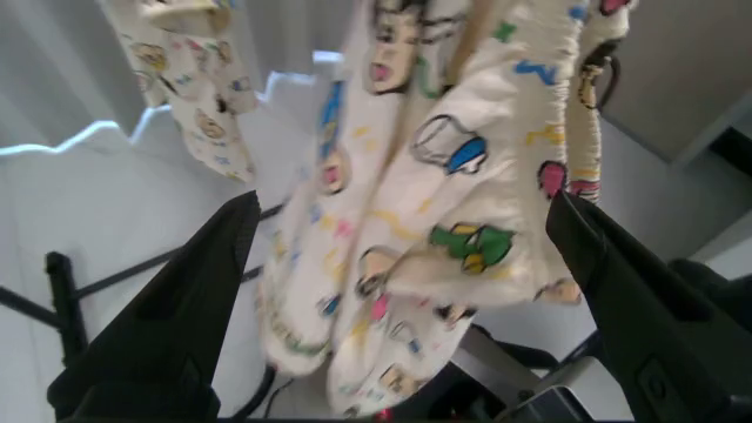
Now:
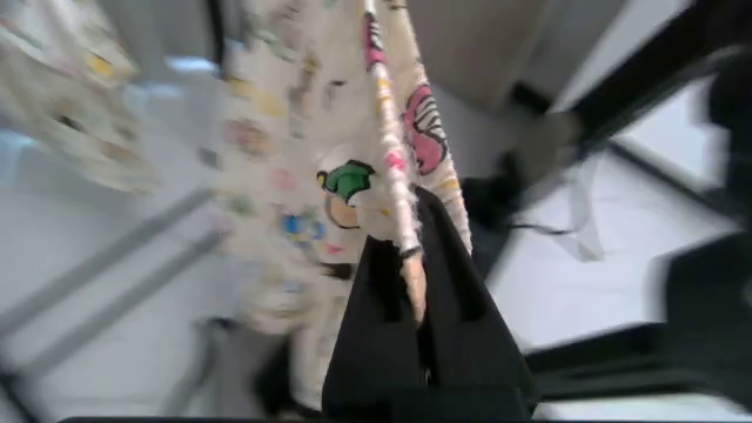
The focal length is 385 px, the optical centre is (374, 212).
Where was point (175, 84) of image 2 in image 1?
[310, 74]
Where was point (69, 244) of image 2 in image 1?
[165, 216]
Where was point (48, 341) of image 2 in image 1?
[116, 313]
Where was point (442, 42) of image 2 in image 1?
[622, 72]
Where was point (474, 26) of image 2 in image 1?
[676, 56]
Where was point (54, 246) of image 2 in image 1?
[151, 214]
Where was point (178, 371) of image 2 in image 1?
[227, 392]
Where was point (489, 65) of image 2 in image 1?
[685, 108]
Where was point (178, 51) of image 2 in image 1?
[319, 39]
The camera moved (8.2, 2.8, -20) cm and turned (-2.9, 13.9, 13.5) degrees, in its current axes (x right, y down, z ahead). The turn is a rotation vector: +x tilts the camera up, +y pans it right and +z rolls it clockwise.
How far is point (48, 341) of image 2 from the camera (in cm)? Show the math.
In image 1: (116, 313)
Lens distortion: small
With the camera's turn undone = (116, 313) rotated by (2.9, -13.9, -13.5) degrees = (-3, 393)
Disparity in y = 393 - 341 = 52 px
Pixels from centre = 393 - 212 = 181 px
Depth = (focal length * move down - pixels from centre * move ahead) / disparity = (385 * 2.8 - 181 * (-20)) / 52 = (1078 - (-3620)) / 52 = 4698 / 52 = 90.3 cm
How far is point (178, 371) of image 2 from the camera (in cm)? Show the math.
In image 1: (227, 392)
Lens distortion: small
With the camera's turn undone = (227, 392) rotated by (2.9, -13.9, -13.5) degrees = (165, 432)
Disparity in y = 432 - 371 = 61 px
Pixels from centre = 432 - 212 = 220 px
Depth = (focal length * move down - pixels from centre * move ahead) / disparity = (385 * 2.8 - 220 * (-20)) / 61 = (1078 - (-4400)) / 61 = 5478 / 61 = 89.8 cm
